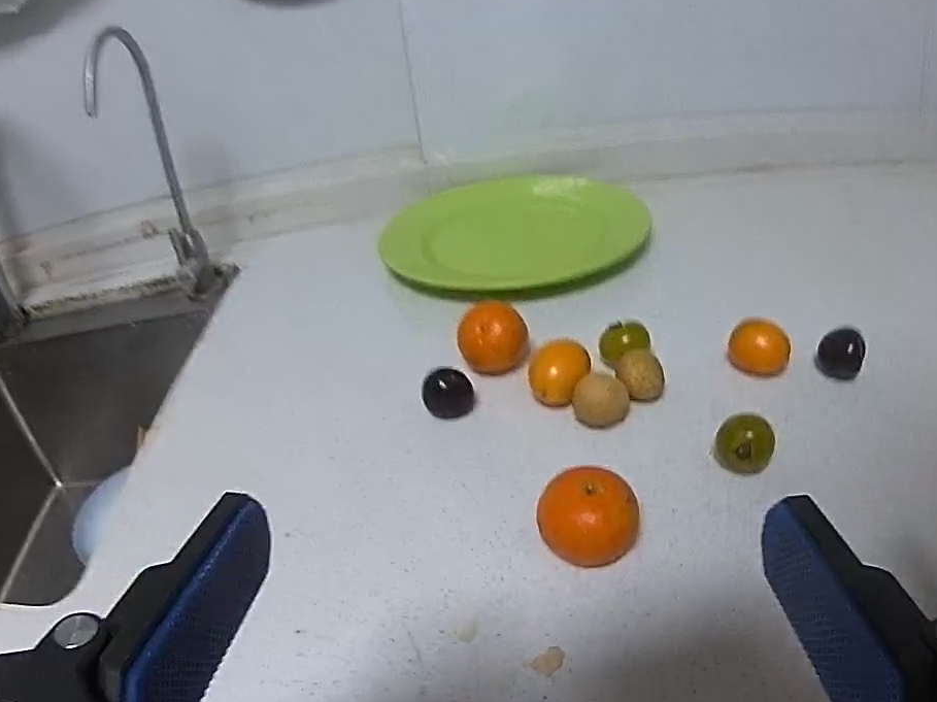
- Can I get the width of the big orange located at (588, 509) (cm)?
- Maybe 4.0 centimeters.
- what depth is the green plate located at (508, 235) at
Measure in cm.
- 52.6 centimeters, roughly.
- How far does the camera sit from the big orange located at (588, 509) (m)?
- Close to 0.235 meters.
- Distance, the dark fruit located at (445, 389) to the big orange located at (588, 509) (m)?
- Estimated: 0.120 meters.
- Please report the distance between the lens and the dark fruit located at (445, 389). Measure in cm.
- Roughly 32.9 centimeters from the viewpoint.
